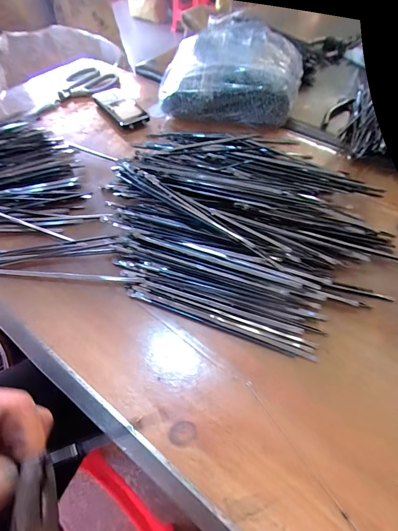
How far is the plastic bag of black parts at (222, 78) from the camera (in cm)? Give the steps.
Edges: (163, 75), (302, 75)
True size ≈ 24.4 cm
Size in pixels = 302 - 163 = 139 px
Focal length ≈ 280 px
Distance = focal length × true size / size in pixels = 280 × 24.4 / 139 = 49.2 cm
